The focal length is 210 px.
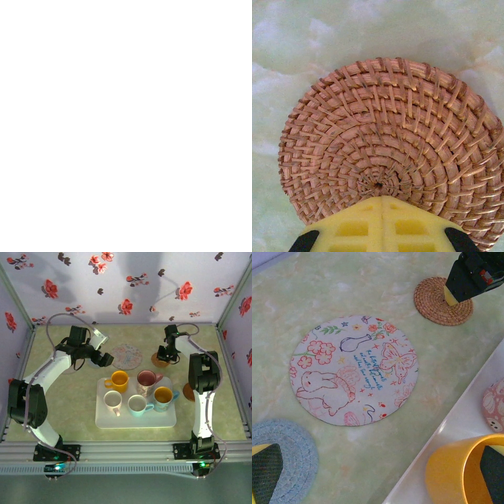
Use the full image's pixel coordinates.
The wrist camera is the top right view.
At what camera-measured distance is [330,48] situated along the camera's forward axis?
0.086m

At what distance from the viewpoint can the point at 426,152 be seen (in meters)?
0.083

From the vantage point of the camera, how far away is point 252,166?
0.116m

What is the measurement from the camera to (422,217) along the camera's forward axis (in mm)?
70

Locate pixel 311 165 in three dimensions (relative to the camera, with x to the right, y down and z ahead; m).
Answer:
(-0.032, 0.019, 0.100)

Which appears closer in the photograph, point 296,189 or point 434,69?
point 434,69

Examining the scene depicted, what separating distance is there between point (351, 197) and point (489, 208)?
0.061 metres

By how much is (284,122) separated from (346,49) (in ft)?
0.159

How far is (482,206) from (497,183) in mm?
12

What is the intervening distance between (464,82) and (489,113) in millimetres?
14

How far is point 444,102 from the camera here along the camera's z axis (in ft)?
0.251

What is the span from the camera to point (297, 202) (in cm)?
10.8

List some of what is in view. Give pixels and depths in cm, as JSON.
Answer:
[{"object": "wicker coaster", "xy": [392, 147], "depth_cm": 8.7}]

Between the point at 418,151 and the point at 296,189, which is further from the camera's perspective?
the point at 296,189

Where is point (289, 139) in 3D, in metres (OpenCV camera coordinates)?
(-0.043, 0.006, 0.099)

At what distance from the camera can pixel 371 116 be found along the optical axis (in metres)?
0.084

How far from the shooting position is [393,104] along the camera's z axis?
8.1 cm
